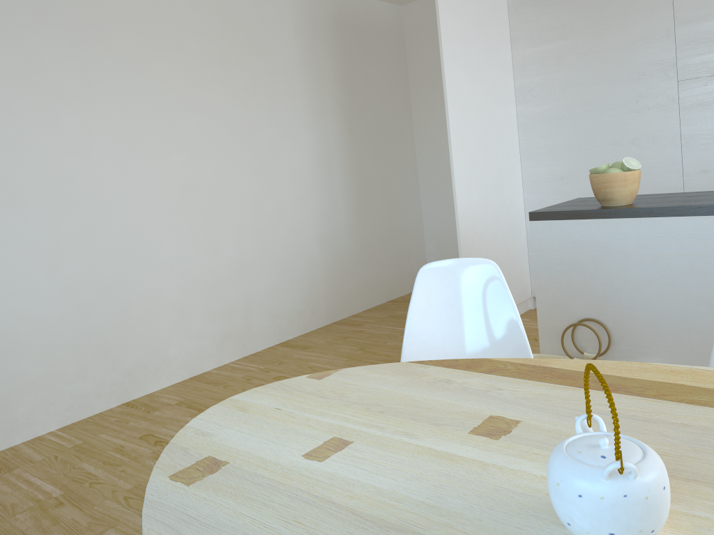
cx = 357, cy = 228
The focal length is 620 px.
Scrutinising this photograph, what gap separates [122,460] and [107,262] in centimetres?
119

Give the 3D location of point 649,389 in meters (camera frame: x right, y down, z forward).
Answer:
(0.58, 0.32, 1.23)

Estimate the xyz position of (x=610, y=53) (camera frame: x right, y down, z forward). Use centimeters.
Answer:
(170, -117, 413)

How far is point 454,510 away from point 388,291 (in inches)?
186

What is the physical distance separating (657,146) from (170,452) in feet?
12.4

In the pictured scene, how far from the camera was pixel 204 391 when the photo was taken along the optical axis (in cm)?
370

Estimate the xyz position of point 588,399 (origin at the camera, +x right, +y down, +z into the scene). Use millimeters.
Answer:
(318, 236, 850)

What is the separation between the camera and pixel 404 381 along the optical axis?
143 cm

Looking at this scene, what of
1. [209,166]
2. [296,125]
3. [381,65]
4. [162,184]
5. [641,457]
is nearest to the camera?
[641,457]

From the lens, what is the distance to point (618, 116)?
13.6 ft

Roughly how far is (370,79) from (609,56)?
206 cm

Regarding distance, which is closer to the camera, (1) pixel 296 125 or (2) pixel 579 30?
(2) pixel 579 30

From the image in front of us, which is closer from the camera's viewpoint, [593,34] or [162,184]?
[162,184]

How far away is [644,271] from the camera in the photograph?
2461mm

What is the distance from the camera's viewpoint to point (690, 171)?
392 centimetres

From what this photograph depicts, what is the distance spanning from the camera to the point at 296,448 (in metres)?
1.14

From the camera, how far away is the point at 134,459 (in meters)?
2.86

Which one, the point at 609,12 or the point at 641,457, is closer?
the point at 641,457

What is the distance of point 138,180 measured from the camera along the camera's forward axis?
374 centimetres

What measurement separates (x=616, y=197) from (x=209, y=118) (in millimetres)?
2674

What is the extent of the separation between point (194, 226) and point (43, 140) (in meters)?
1.06

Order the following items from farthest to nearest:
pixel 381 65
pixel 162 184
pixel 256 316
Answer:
pixel 381 65 > pixel 256 316 > pixel 162 184

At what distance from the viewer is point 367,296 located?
537 centimetres
